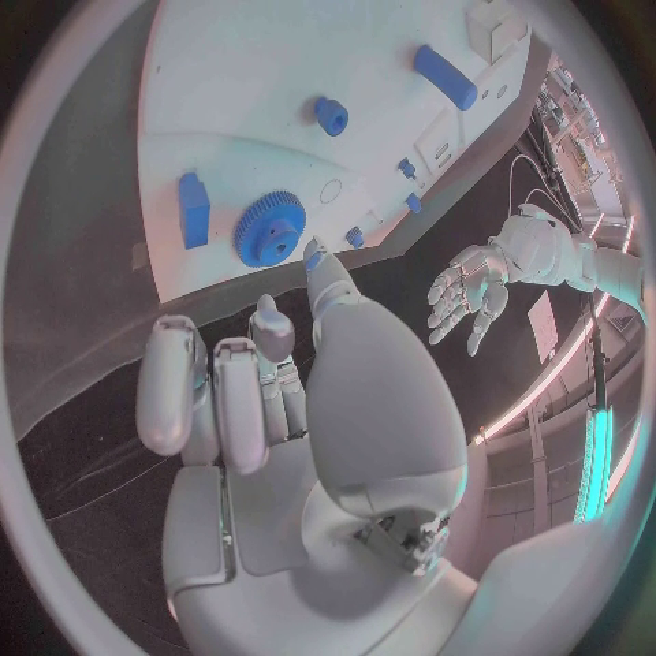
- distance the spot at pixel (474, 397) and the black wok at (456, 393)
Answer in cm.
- There isn't a black wok in this view.
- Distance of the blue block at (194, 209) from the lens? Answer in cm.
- It's roughly 5.9 cm from the lens.
